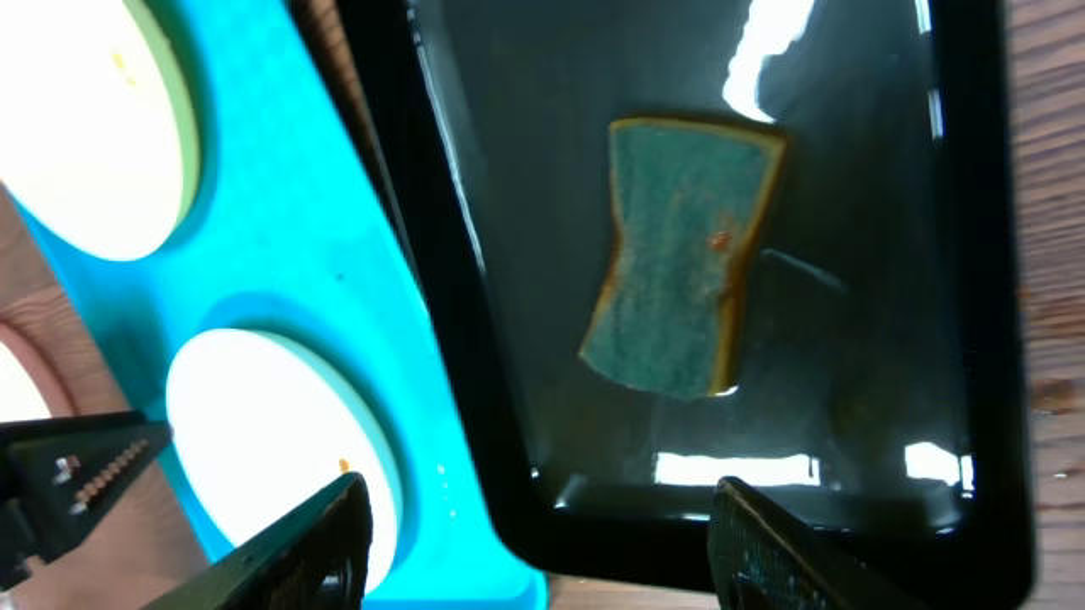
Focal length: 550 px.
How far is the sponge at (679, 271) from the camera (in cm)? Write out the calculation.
Physical size: about 9.4 cm
Edge pixels: (663, 393), (700, 122)
Size in pixels = sqrt((700 - 663)^2 + (393 - 122)^2) = 274 px
Distance from the camera = focal length * physical size / size in pixels = 550 * 9.4 / 274 = 18.9 cm
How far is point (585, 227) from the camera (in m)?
0.221
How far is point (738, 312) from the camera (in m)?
0.199
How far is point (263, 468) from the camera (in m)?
0.359
